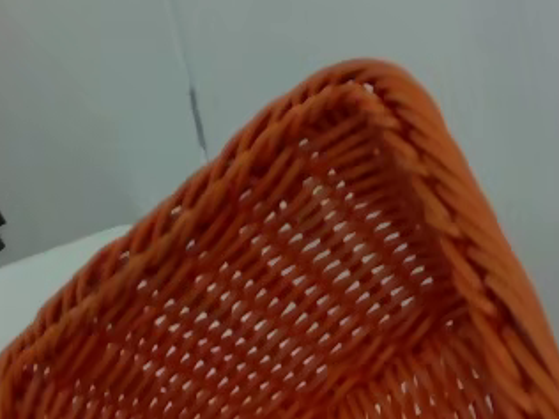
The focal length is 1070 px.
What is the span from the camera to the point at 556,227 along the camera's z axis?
0.443m

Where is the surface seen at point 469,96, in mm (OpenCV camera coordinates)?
(84, -50, 468)

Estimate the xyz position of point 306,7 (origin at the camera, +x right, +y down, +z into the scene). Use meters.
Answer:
(0.015, -0.108, 0.570)

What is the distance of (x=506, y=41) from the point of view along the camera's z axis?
17.03 inches

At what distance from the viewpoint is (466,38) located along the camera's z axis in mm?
456

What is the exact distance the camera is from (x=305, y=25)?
577mm

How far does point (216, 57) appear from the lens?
0.692 m

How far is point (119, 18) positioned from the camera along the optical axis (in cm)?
81.7

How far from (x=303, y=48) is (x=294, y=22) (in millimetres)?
15

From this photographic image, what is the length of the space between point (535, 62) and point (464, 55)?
1.78 inches

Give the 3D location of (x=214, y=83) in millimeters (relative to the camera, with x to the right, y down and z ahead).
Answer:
(-43, -83, 708)

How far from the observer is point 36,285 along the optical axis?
858 mm

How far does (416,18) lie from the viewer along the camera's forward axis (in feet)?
1.591

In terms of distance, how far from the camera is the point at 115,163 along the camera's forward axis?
0.940 metres
